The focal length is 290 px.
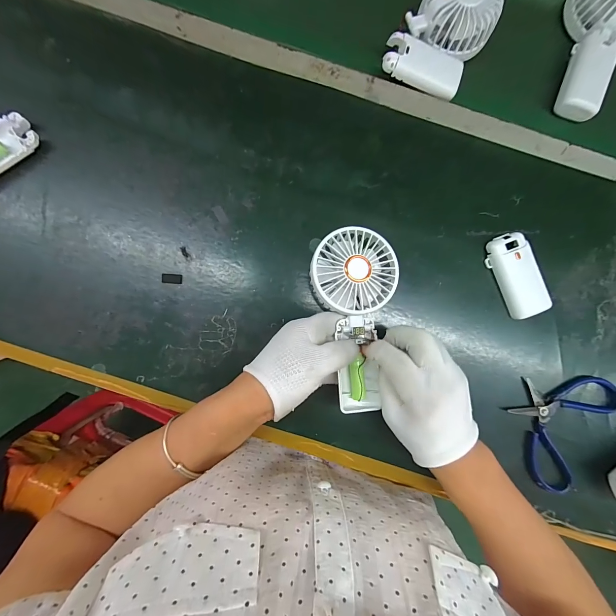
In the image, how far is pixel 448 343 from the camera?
336 mm

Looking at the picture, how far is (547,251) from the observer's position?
13.25 inches

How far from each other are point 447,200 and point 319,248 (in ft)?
0.54

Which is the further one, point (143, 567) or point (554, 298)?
point (554, 298)

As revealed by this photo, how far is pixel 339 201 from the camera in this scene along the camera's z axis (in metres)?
0.34

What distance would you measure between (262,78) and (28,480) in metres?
0.67

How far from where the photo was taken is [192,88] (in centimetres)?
34.1

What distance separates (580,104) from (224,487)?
0.54 m

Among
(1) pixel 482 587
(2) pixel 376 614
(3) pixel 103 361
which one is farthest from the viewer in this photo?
(3) pixel 103 361

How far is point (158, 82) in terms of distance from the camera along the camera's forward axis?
1.098ft

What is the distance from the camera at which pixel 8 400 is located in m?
1.10

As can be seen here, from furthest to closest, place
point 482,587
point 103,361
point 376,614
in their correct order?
point 103,361
point 482,587
point 376,614

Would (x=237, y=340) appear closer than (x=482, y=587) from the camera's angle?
No

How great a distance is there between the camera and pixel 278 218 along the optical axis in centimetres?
33.9

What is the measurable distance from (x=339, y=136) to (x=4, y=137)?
374mm

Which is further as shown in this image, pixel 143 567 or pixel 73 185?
pixel 73 185

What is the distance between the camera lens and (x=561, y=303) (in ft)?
1.09

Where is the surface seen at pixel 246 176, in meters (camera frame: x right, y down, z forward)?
(-0.071, -0.152, 0.338)

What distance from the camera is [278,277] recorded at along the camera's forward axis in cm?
33.8

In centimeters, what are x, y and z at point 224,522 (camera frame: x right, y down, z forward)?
(-5.6, 14.5, 19.9)

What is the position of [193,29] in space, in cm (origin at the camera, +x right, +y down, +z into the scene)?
(-13.3, -32.5, 34.3)

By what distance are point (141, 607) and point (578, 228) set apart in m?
0.50

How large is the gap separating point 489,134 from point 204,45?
0.35 meters
